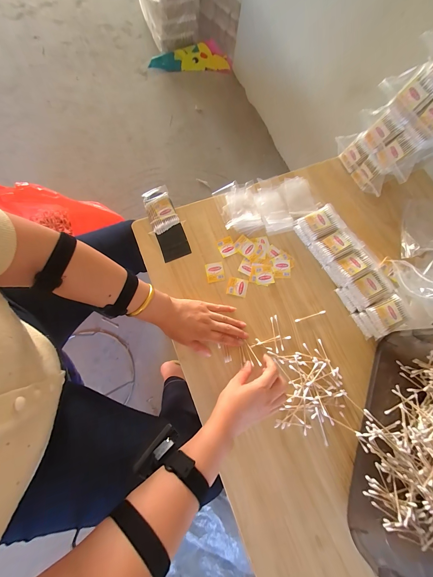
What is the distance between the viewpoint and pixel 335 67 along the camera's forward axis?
92.3 centimetres

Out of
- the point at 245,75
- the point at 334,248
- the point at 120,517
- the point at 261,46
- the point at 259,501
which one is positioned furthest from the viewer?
the point at 245,75

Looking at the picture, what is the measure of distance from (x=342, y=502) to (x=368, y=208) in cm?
62.0

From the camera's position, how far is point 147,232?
531 millimetres

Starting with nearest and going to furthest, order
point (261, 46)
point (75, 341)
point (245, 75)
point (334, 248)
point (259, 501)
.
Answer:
point (259, 501)
point (334, 248)
point (75, 341)
point (261, 46)
point (245, 75)

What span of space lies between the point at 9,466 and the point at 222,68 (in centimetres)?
176.4

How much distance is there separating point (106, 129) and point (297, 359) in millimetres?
1329

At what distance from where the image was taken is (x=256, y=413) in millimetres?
394

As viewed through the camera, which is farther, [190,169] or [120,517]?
[190,169]

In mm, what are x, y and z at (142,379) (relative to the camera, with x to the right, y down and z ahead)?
(-287, 346, 932)

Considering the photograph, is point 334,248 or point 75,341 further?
point 75,341

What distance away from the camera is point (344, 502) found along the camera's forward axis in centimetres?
44.2

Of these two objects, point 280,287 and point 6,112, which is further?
point 6,112

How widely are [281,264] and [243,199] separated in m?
0.178

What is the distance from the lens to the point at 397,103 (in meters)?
0.459

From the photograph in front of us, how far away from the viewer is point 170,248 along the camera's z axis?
530 mm

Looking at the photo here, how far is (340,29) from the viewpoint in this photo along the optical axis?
0.850 metres

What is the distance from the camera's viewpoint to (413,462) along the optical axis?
0.447m

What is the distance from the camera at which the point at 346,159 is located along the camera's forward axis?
1.941ft

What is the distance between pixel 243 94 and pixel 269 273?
4.034 feet

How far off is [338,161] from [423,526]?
75.4 cm

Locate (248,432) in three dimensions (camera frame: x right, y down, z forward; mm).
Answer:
(59, 259, 448)

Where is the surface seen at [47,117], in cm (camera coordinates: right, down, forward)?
(-89.2, -91.0, 118.2)
